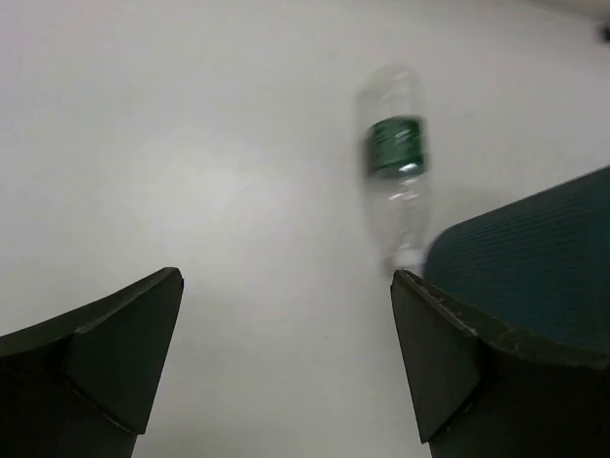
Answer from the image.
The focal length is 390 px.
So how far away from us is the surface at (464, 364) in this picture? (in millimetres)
Around 84 millimetres
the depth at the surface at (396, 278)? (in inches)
Around 5.9 inches
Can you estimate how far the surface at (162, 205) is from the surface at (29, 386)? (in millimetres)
Around 352 millimetres
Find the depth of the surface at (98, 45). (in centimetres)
Around 40.9 centimetres
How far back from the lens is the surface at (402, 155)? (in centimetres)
Around 43.9 centimetres
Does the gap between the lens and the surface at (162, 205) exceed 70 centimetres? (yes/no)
No
